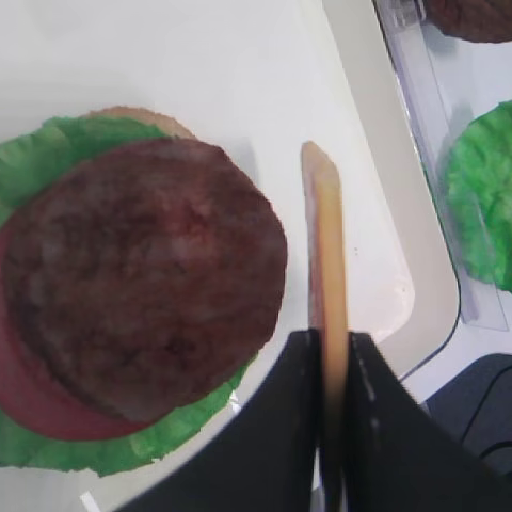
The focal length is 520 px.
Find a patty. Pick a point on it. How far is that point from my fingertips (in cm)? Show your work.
Where the fingertips would meet: pixel (330, 352), depth: about 12.1 cm
Patty: pixel (144, 266), depth: about 16.4 cm
Ahead = object depth - fingertip depth = 16.4 - 12.1 = 4.3 cm
Right of the fingertips: about -5.8 cm
Down from the fingertips: about -1.7 cm
Distance = sqrt(ahead^2 + right^2 + down^2) = sqrt(4.3^2 + (-5.8)^2 + (-1.7)^2) = 7.4 cm
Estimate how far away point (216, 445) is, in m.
0.074
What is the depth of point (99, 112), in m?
0.187
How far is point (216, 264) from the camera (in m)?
0.176
